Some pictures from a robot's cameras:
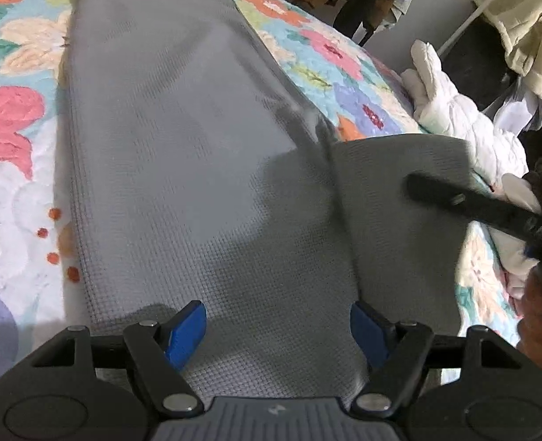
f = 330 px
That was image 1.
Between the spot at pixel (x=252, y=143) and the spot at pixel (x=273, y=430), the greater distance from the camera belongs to the spot at pixel (x=252, y=143).
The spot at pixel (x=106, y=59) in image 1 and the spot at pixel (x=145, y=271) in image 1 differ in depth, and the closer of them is the spot at pixel (x=145, y=271) in image 1.
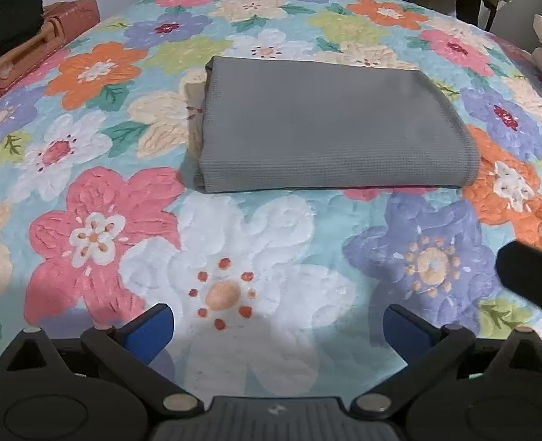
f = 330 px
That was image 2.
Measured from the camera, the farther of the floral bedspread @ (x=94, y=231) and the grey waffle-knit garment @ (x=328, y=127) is the grey waffle-knit garment.
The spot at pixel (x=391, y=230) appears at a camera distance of 9.6 in.
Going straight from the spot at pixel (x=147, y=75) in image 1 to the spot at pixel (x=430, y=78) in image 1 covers 27.1 in.
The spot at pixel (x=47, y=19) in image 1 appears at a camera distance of 9.2 in.
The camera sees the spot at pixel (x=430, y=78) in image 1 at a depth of 26.8 in.
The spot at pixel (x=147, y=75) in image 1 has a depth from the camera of 9.7 in.
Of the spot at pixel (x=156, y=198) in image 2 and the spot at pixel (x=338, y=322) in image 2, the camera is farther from the spot at pixel (x=156, y=198) in image 2.
